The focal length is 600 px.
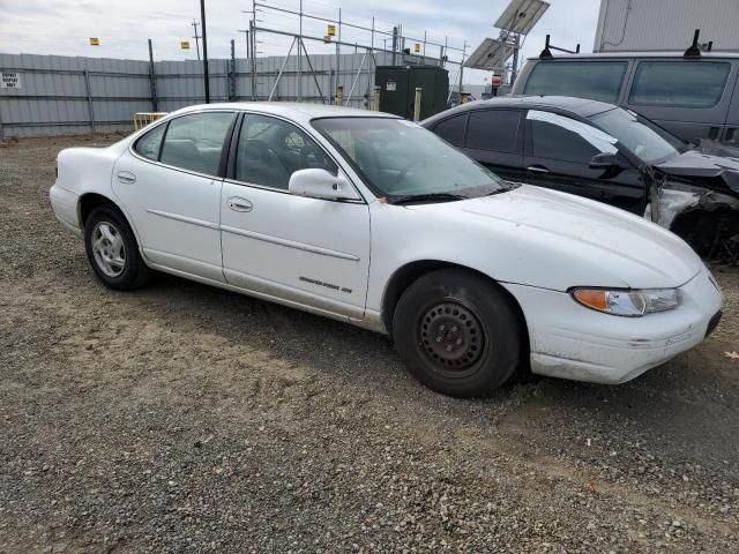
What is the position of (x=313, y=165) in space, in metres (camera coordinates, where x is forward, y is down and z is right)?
(3.57, -0.66, -0.33)

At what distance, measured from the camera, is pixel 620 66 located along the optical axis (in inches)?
266

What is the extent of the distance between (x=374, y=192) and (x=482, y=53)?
33.3 ft

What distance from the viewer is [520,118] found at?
5484 millimetres

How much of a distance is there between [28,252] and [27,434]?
3430 mm

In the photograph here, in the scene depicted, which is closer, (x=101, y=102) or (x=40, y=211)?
(x=40, y=211)

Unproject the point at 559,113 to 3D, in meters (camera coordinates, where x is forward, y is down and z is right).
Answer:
(5.29, -1.43, 1.67)

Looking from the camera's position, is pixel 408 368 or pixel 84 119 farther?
pixel 84 119

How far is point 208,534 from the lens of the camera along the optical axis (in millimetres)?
2209

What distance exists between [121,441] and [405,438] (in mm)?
1308

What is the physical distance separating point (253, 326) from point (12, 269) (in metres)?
2.52

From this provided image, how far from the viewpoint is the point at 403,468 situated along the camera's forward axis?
2.61 meters

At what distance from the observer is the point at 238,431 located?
2.86m

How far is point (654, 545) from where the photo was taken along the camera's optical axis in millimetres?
2195

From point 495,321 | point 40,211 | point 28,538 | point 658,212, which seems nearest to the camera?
point 28,538

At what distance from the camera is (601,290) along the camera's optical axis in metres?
2.72

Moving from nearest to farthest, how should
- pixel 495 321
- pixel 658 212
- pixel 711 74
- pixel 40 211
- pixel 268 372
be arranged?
pixel 495 321
pixel 268 372
pixel 658 212
pixel 711 74
pixel 40 211

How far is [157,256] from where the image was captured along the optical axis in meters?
4.29

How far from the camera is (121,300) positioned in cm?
456

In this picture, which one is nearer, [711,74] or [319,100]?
[711,74]

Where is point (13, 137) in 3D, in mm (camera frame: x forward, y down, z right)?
(17312, -3994, -10226)

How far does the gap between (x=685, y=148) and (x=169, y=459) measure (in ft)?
17.5

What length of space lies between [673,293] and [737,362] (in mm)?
1209
